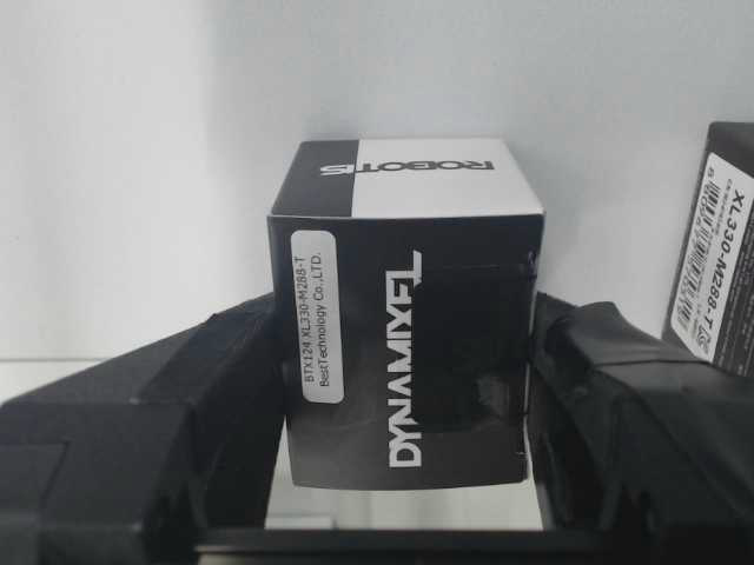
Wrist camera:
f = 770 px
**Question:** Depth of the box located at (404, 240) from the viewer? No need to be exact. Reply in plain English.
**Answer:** Depth: 0.12 m.

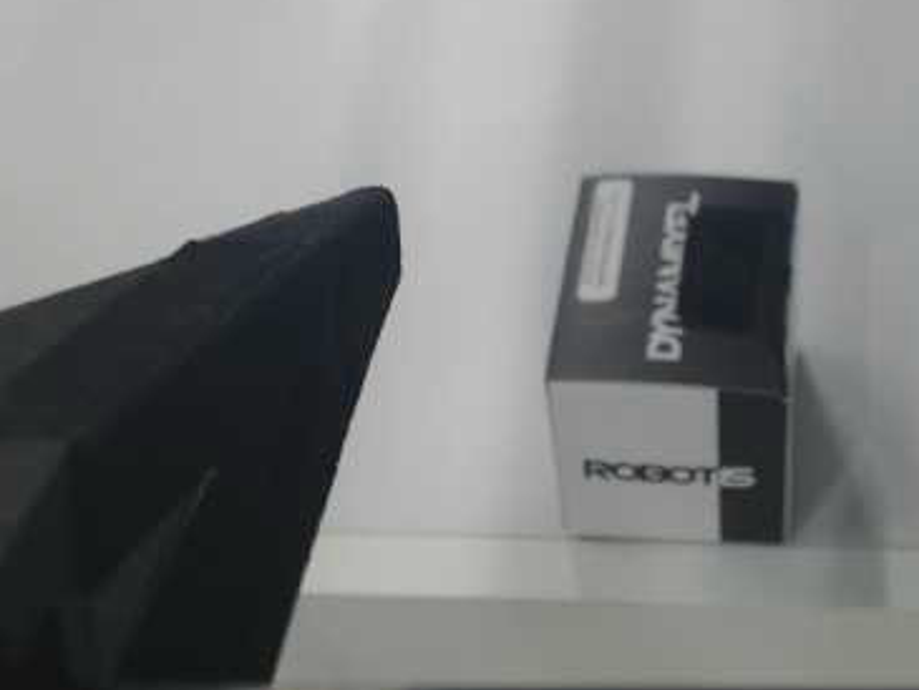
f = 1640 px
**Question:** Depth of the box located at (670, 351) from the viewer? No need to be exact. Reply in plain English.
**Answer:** Depth: 0.32 m.

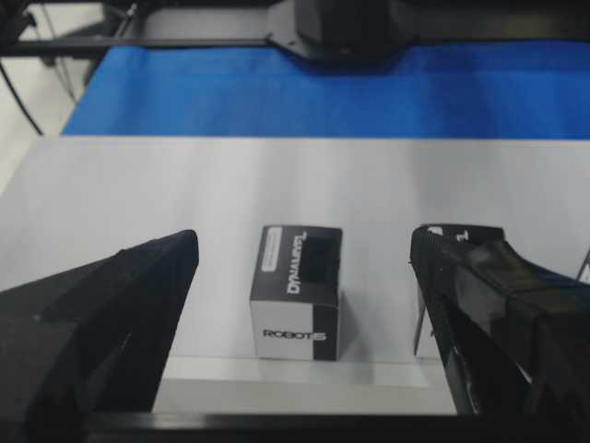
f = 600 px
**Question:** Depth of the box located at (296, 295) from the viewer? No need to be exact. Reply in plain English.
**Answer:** Depth: 0.32 m.

